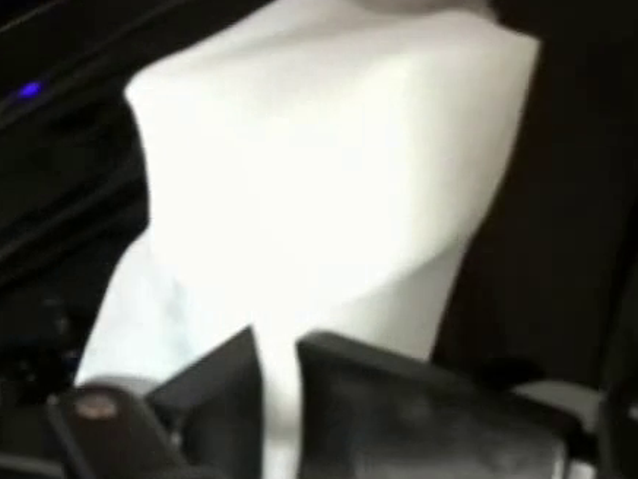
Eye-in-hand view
Is the napkin at (332, 151) out past 2 inches from the camera?
1) No
2) Yes
-> 2
Distance from camera to pixel (310, 476): does it exceed 4 inches?
1) Yes
2) No
-> 1
Report the depth value at pixel (551, 202).
1) 7.8 inches
2) 12.6 inches
-> 1
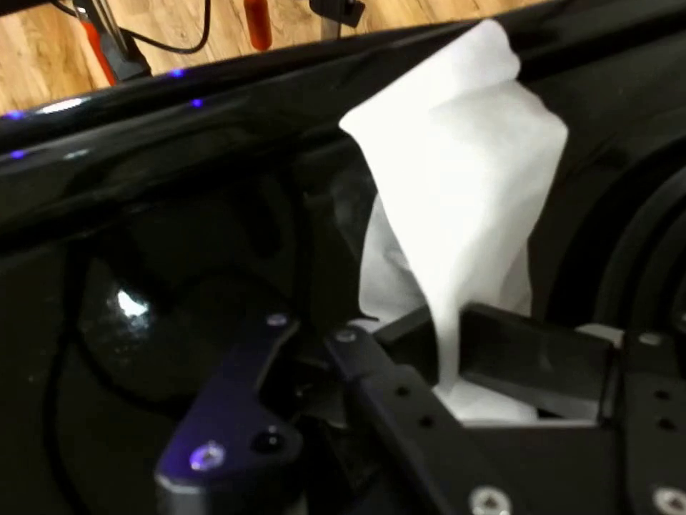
Is the burner coil at (682, 229) out past 12 inches from the camera?
1) No
2) Yes
-> 1
Distance from camera to the white crumpled napkin at (467, 164): does it exceed 4 inches?
1) Yes
2) No
-> 1
Report the depth value at pixel (284, 261).
1) 3.6 inches
2) 11.2 inches
3) 6.3 inches
4) 19.7 inches
-> 3
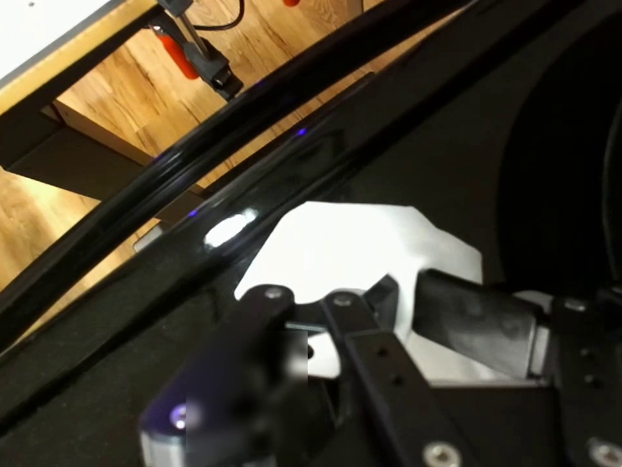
Is pixel (19, 199) out past 70 inches from the camera?
1) No
2) Yes
-> 1
Distance from camera to pixel (324, 122): does it exceed 10 inches?
1) Yes
2) No
-> 2
Report the depth value at pixel (106, 179).
1) 24.7 inches
2) 12.2 inches
-> 1
